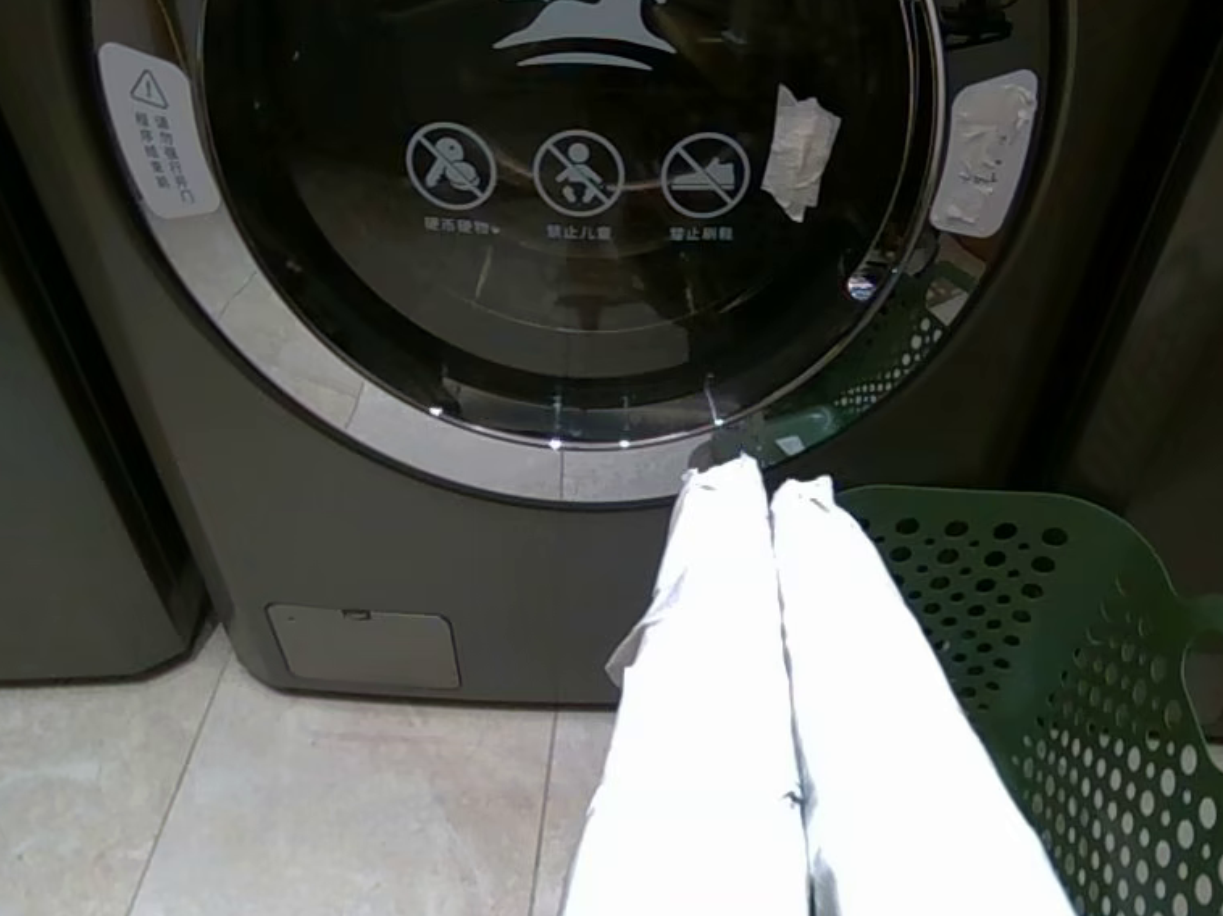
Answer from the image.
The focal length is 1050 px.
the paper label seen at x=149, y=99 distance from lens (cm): 56
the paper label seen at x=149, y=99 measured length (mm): 90
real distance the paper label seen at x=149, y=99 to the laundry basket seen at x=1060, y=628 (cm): 73
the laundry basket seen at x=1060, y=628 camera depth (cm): 84
